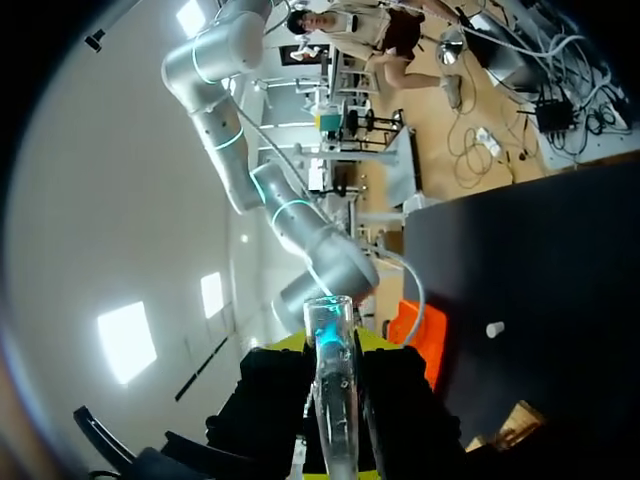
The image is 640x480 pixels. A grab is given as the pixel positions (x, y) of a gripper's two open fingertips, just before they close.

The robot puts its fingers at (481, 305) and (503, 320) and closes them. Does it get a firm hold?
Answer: No

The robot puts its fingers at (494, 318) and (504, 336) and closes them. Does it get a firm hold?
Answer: Yes

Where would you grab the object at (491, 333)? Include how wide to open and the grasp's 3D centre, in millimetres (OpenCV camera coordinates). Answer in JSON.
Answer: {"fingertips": [[496, 315], [501, 341]], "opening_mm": 43, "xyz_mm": [259, 120, 234]}

